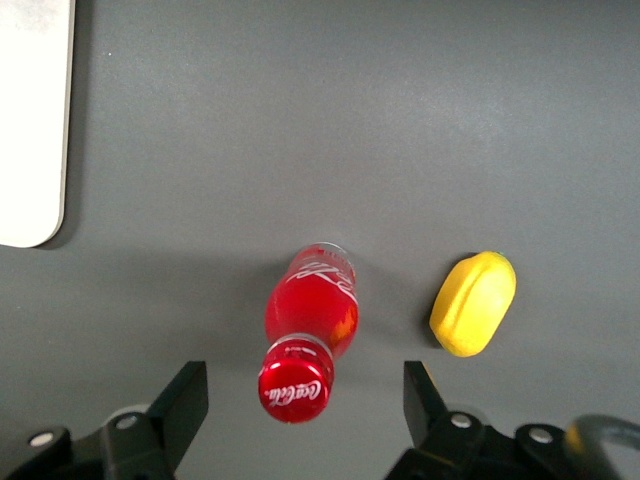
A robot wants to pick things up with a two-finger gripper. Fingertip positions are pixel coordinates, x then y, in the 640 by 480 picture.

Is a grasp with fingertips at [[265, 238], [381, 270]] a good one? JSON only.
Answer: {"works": false, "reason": "misses"}

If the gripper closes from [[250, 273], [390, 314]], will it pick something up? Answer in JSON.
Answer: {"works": false, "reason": "slips"}

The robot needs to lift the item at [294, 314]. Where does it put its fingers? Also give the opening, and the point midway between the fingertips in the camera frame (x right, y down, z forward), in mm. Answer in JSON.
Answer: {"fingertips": [[247, 327], [361, 352]], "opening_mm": 49, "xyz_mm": [-8, 42, 163]}

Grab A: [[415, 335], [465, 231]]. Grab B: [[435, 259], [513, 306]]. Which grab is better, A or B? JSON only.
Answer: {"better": "B", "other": "slips"}

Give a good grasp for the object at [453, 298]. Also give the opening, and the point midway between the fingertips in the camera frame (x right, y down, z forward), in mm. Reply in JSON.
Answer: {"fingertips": [[440, 348], [499, 247]], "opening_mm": 90, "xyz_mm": [112, 45, 296]}

